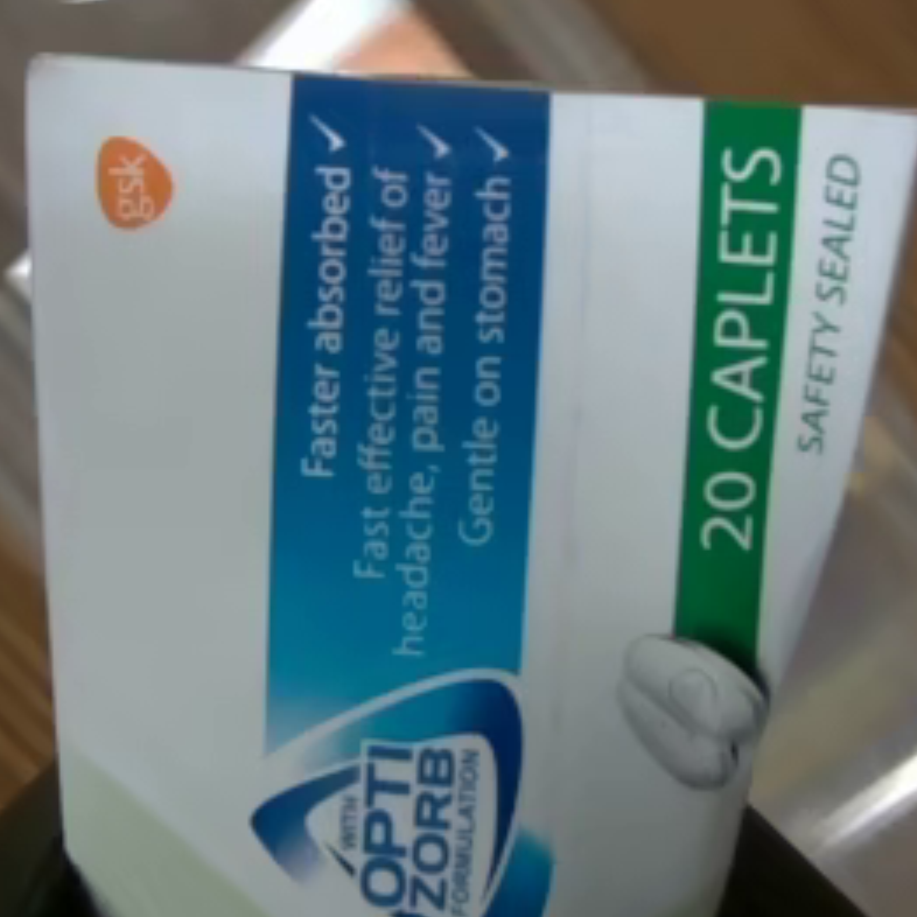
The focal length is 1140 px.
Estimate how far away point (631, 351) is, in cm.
6.6
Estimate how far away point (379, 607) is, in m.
0.069
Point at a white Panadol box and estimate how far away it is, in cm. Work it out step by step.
Position in the image: (460, 323)
Edge pixels: (46, 524), (815, 574)
Span in the image = √((815 - 46)² + (574 - 524)²) = 771 px
Physical span ≈ 4.7 cm
Distance = focal length · physical span / span in the image = 1140 · 4.7 / 771 = 6.9 cm
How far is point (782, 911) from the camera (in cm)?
6.3
